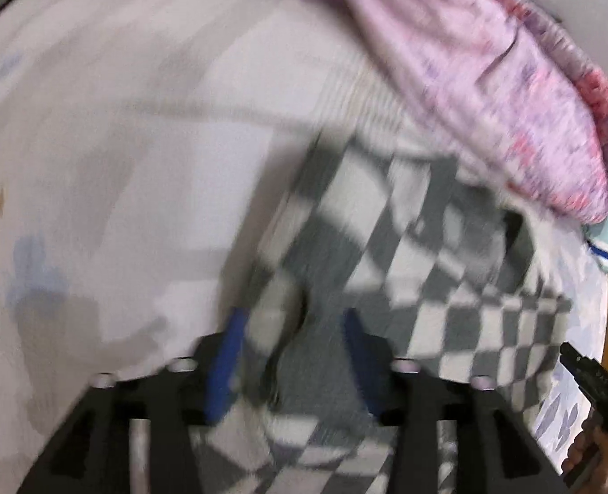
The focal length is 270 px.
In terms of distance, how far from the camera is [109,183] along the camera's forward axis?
16.6 centimetres

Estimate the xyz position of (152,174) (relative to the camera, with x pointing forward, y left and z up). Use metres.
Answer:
(0.179, 0.115, 0.055)

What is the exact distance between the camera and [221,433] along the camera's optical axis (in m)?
0.154

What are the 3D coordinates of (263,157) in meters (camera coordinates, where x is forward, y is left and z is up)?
(0.207, 0.032, 0.072)

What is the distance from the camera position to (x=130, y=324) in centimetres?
15.4

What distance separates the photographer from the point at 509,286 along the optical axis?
0.270m

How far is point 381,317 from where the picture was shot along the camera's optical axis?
0.208 m

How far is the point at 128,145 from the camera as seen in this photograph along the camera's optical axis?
17.6 cm

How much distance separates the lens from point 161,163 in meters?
0.182

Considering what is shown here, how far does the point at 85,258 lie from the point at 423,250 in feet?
0.929

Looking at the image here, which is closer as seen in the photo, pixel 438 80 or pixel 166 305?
pixel 166 305

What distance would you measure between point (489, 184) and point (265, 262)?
306mm

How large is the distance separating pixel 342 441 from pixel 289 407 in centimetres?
5.9

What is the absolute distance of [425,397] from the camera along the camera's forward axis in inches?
2.46

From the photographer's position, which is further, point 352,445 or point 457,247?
point 457,247

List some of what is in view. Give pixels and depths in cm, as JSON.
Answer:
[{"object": "sheet", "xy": [93, 159], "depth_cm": 16.4}, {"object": "ribbed grey cuff", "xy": [315, 372], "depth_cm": 18.1}]

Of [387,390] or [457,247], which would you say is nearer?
[387,390]

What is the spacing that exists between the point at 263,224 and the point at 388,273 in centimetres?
11.0
